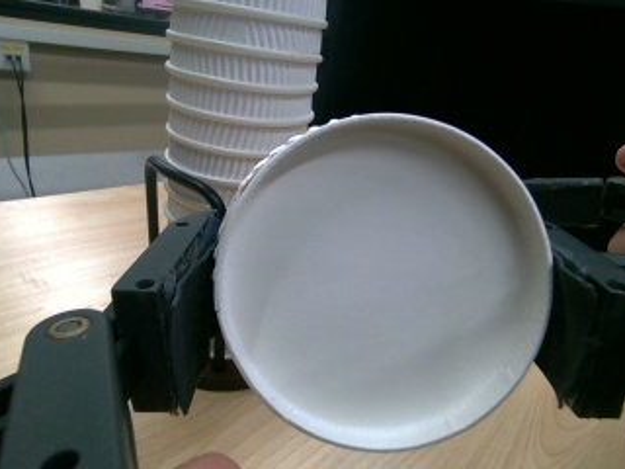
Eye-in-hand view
> Tell me which of the spot at (317, 178) and the spot at (180, 92) sits nearer to the lens.
the spot at (317, 178)
> Please determine whether the spot at (268, 450) is closer to the camera than the spot at (325, 110). Return a boolean.
true
> Tell me the distance from the viewpoint to the spot at (266, 251).
about 3.5 inches
> From this vantage point, how far off is the spot at (368, 307)?
about 3.5 inches
> distance camera the spot at (51, 106)
about 52.4 inches
> How far is the spot at (268, 450) to the spot at (51, 106)?
about 57.4 inches
> How far is the spot at (368, 307) from the spot at (266, 251)?
about 1.0 inches
